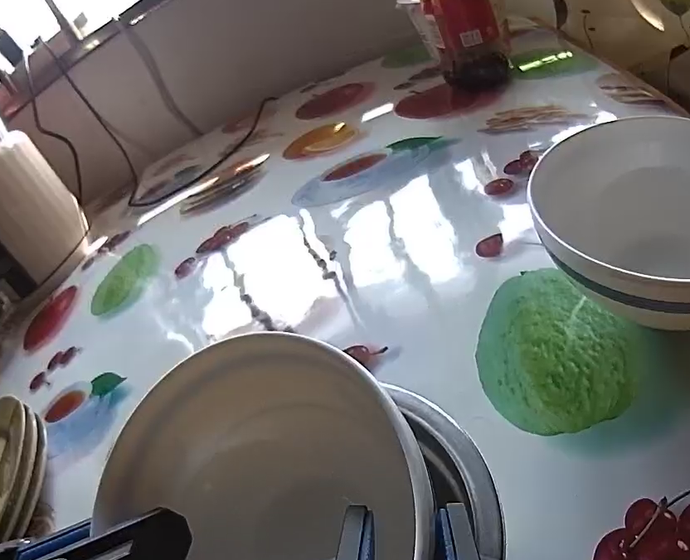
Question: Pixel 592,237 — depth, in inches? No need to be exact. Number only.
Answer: 8

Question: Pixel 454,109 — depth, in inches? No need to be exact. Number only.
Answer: 16

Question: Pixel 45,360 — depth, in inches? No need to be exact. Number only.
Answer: 16

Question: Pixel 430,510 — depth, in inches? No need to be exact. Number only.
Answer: 4

